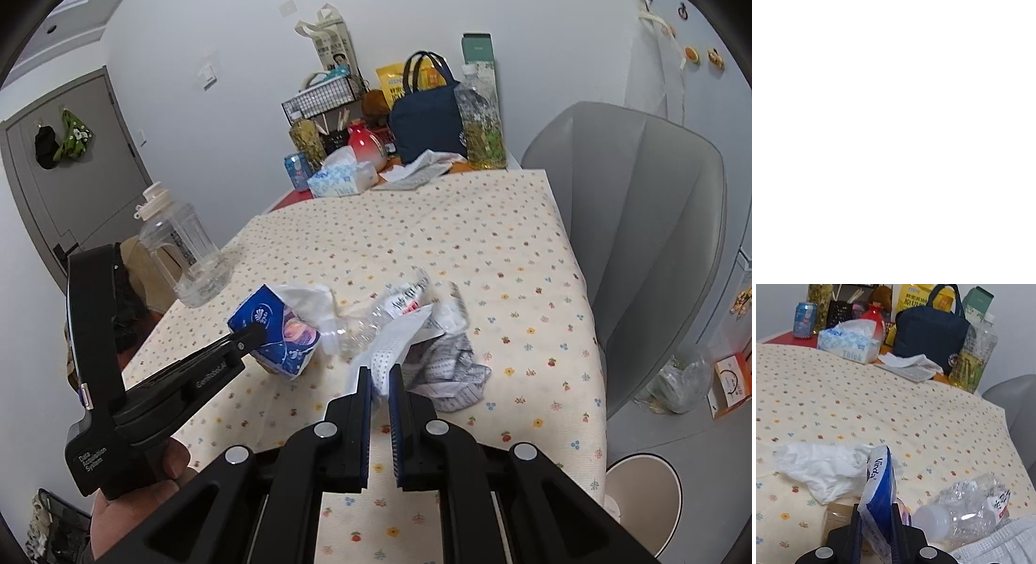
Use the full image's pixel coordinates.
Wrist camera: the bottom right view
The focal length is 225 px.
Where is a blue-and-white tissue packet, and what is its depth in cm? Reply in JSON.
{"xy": [878, 483], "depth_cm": 11.3}
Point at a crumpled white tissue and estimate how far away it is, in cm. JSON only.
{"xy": [823, 468], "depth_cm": 20.0}
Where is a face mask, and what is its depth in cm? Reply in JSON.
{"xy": [1019, 556], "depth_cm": 12.1}
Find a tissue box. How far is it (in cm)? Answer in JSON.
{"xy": [848, 343], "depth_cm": 47.4}
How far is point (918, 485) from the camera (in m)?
0.251
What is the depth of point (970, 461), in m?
0.317
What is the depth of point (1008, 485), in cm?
29.6
